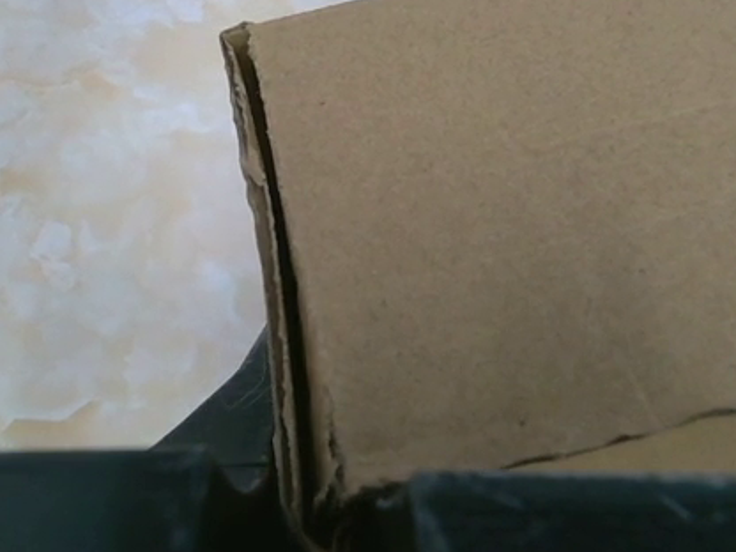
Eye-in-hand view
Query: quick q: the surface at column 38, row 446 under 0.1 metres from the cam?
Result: no
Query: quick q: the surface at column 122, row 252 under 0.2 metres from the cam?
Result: no
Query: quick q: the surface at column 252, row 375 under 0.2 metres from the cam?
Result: yes
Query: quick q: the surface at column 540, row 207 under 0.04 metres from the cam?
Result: no
